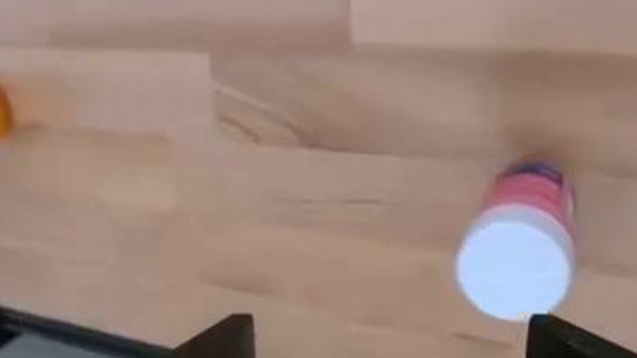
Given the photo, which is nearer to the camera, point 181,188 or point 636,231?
point 636,231

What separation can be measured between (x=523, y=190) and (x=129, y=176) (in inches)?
9.30

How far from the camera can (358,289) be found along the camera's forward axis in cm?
31.2

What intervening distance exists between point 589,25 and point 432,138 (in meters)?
0.079

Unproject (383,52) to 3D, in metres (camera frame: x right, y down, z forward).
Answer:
(0.030, -0.056, 0.269)

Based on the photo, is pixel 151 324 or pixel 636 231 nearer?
pixel 636 231

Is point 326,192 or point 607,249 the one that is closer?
point 607,249

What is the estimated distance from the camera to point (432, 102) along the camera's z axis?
0.266 metres

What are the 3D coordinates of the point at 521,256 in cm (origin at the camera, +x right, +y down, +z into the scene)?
(6.7, 2.6, 18.9)

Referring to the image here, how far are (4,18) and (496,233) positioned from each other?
315 millimetres

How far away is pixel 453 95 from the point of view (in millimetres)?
261

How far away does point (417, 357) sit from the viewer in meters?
0.310

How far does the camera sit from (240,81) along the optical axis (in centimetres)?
30.4

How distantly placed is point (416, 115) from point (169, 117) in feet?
0.461

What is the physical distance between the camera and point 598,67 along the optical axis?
0.765 ft

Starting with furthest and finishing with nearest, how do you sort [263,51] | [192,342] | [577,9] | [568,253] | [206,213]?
[206,213], [263,51], [577,9], [568,253], [192,342]

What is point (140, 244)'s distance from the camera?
1.218ft

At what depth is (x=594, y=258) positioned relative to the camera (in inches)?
10.03

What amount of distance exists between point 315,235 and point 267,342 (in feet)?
0.281

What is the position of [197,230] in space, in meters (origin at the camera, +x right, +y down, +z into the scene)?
(-0.071, 0.031, 0.348)

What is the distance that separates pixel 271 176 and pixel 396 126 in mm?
76

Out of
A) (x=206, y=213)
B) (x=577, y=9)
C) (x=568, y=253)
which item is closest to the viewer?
(x=568, y=253)

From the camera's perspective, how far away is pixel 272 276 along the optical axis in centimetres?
33.4
